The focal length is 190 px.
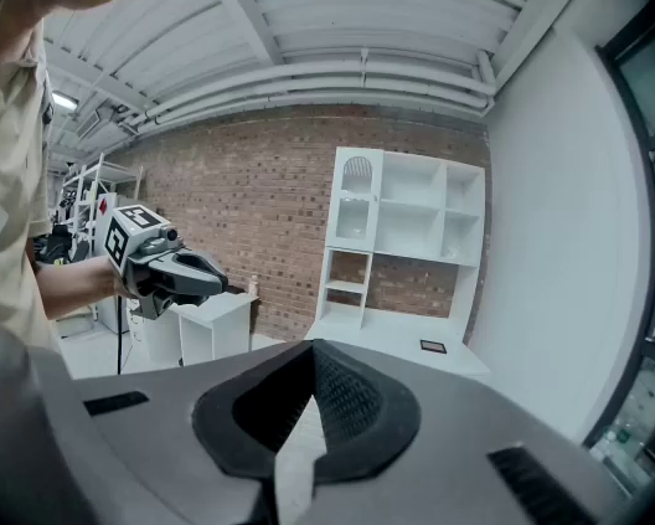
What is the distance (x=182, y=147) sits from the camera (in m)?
1.659

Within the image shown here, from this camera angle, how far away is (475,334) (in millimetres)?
1355

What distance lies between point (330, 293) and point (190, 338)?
44.51 inches

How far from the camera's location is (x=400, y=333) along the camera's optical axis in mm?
1202

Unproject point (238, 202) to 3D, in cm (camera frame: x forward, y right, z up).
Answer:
(159.9, -83.5, 56.0)

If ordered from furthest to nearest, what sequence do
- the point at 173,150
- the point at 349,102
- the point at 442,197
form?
1. the point at 173,150
2. the point at 349,102
3. the point at 442,197

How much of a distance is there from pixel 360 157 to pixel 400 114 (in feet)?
2.677

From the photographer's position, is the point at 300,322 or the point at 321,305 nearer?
the point at 321,305

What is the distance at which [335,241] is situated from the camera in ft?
3.846

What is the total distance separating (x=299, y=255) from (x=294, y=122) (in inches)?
49.70

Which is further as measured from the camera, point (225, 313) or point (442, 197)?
point (225, 313)

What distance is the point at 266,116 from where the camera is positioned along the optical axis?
59.34 inches

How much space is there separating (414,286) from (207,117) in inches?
111.24

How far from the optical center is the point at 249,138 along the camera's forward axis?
154.2 centimetres

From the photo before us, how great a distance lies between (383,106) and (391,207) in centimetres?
103.4

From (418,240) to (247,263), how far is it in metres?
1.460

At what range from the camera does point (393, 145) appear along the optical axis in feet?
4.565

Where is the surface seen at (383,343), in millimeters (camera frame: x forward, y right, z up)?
(1063, 337, -478)

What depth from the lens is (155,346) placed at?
1233mm

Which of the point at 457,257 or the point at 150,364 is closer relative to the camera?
the point at 457,257

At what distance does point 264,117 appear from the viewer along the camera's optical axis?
1.510 meters

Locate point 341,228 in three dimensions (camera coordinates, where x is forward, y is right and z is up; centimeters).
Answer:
(117.5, 9.2, 21.2)

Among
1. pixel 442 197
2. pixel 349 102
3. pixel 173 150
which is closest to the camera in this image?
pixel 442 197
